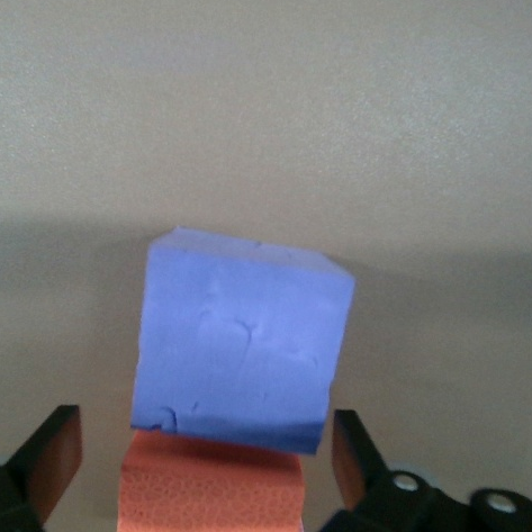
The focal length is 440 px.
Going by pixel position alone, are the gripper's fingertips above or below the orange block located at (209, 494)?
above
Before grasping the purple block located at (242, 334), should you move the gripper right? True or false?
true
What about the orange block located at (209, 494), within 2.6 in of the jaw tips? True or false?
true
